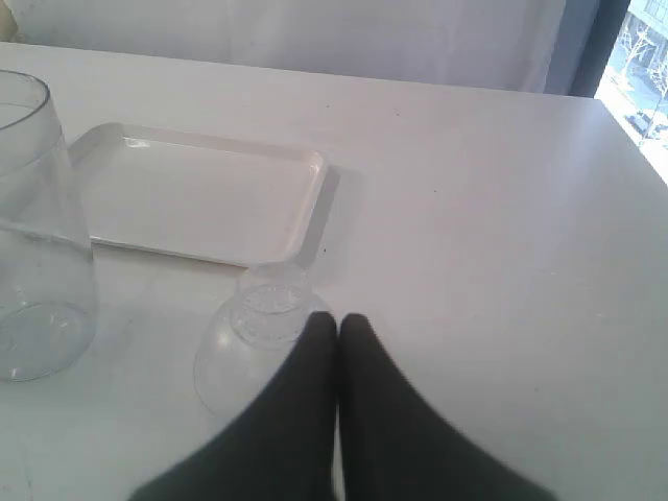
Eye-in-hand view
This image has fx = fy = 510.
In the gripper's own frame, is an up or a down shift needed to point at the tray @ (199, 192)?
down
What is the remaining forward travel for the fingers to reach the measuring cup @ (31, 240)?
145 mm
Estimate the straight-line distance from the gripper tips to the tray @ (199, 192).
370 mm
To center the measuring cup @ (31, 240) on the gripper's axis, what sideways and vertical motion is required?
left by 152 mm and down by 23 mm
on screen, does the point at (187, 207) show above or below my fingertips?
above
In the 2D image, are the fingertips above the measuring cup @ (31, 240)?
no
